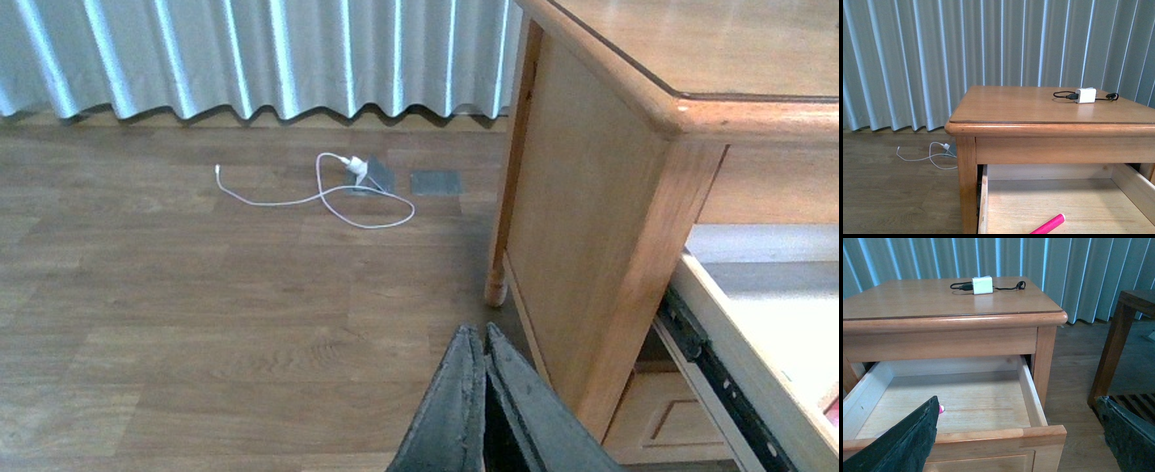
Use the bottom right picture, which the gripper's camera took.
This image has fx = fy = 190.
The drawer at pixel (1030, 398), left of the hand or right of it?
right

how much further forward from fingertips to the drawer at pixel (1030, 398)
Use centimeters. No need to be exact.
roughly 20 centimeters

